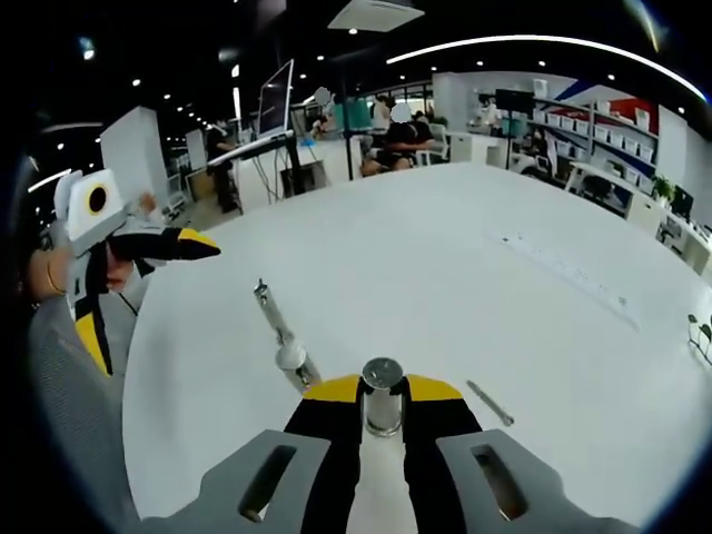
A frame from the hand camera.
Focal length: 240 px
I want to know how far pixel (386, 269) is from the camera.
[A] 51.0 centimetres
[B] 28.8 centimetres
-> B
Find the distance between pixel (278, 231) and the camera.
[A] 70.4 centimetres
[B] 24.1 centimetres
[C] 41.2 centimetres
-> C
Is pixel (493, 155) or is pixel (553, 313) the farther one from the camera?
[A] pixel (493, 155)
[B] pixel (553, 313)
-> A
